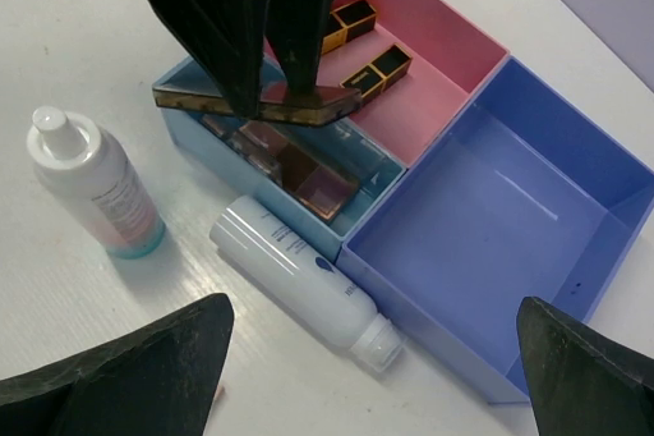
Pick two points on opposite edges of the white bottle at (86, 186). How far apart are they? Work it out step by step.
Physical span ≈ 4.4 cm
Endpoints: (65, 208), (123, 152)
Span in pixels = √((123 − 65)² + (208 − 152)²) = 81 px
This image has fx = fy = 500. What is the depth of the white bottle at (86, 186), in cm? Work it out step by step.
Depth = focal length × physical span / span in pixels = 500 × 4.4 / 81 = 27.2 cm
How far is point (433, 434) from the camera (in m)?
0.374
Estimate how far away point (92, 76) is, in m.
0.404
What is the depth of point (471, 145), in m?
0.461
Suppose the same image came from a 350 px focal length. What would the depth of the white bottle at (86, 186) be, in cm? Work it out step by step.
Depth = focal length × physical span / span in pixels = 350 × 4.4 / 81 = 19.0 cm
